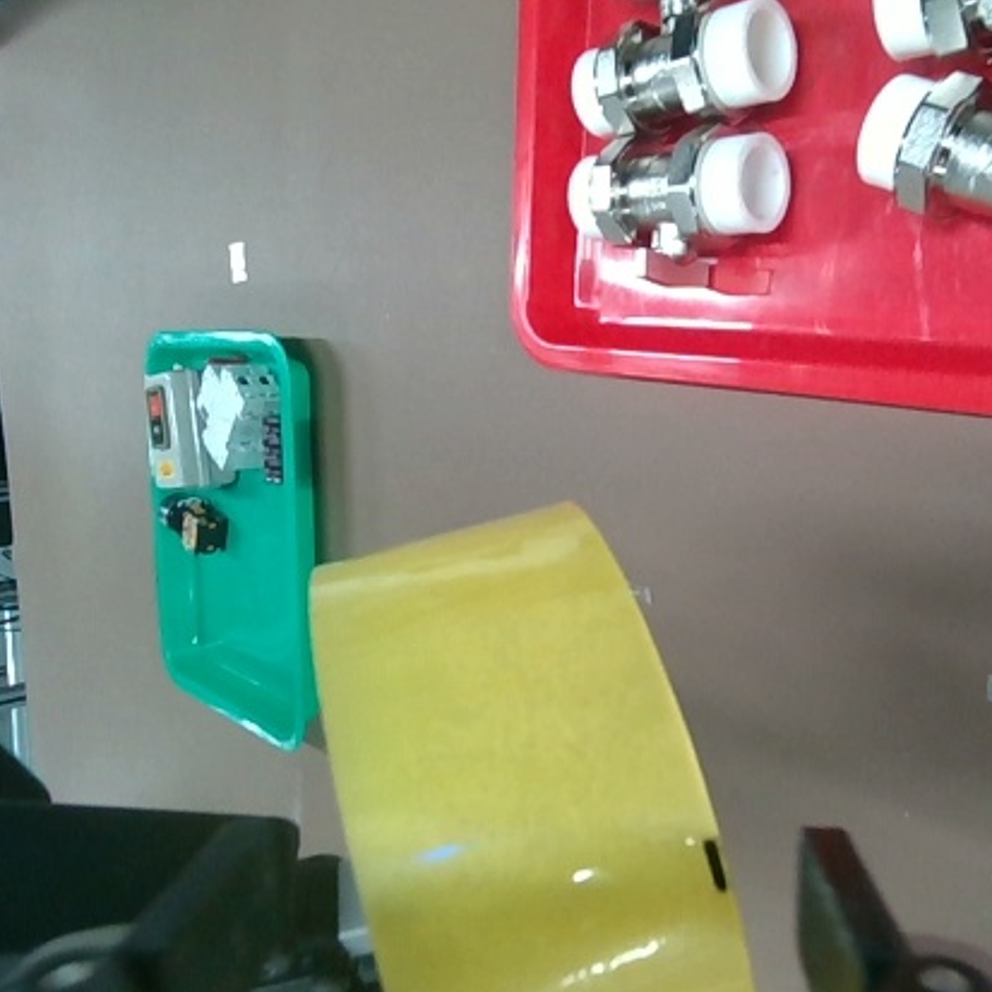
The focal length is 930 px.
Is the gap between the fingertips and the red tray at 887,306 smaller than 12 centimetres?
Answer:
no
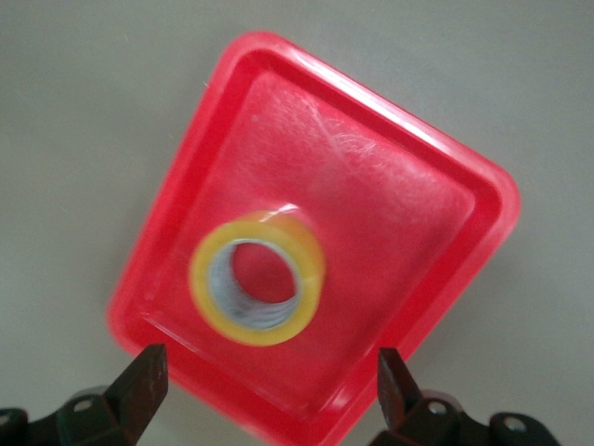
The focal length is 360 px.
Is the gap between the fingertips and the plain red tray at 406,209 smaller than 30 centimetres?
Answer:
yes
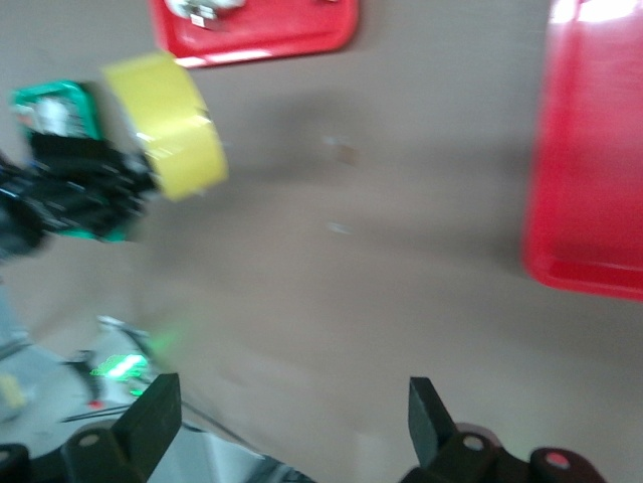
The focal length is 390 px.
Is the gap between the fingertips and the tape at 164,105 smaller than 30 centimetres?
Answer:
yes
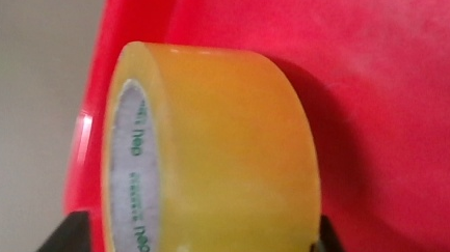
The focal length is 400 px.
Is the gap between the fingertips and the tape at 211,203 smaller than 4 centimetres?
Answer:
no
